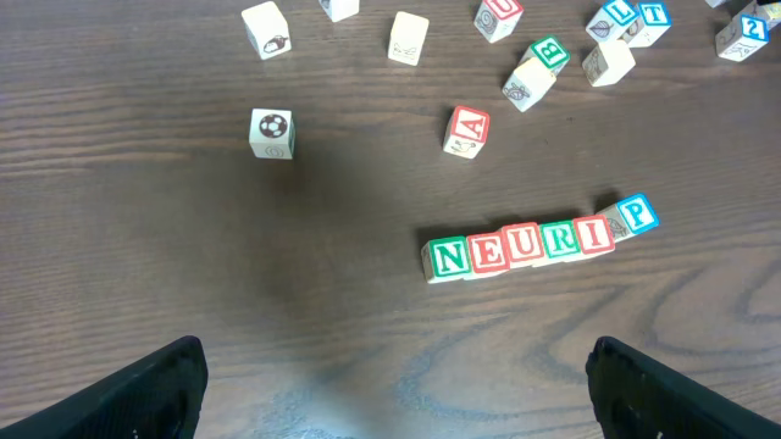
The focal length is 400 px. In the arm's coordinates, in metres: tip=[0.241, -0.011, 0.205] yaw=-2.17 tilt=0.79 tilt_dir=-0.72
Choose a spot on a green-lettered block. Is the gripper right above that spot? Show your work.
Green-lettered block: pixel (446, 251)
Spot straight below the gripper: (356, 356)
Offset right in the image: about 0.062 m
Offset up in the image: about 0.075 m
Image right, in the arm's axes = (cos(yaw), sin(yaw)) = (cos(-2.17), sin(-2.17)) = (-0.564, -0.826)
Image up, in the arm's axes = (-sin(yaw), cos(yaw)) = (0.826, -0.564)
Move = offset right * image right + offset up * image up = 0.062 * (-0.564, -0.826) + 0.075 * (0.826, -0.564) = (0.027, -0.094) m
Target = tip + move = (0.241, -0.011) + (0.027, -0.094) = (0.268, -0.105) m
Distance to move = sqrt(0.027^2 + (-0.094)^2) = 0.098 m
Lined up (within 0.02 m)? 0.098 >= 0.02, so no
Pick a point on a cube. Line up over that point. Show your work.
Cube: pixel (272, 127)
Spot straight below the gripper: (356, 356)
Offset right in the image: about -0.073 m
Offset up in the image: about 0.168 m
Image right, in the arm's axes = (cos(yaw), sin(yaw)) = (cos(-2.17), sin(-2.17)) = (-0.564, -0.826)
Image up, in the arm's axes = (-sin(yaw), cos(yaw)) = (0.826, -0.564)
Move = offset right * image right + offset up * image up = -0.073 * (-0.564, -0.826) + 0.168 * (0.826, -0.564) = (0.180, -0.034) m
Target = tip + move = (0.241, -0.011) + (0.180, -0.034) = (0.421, -0.045) m
Distance to move = sqrt(0.180^2 + (-0.034)^2) = 0.183 m
Already lined up (within 0.02 m)? 0.183 >= 0.02, so no
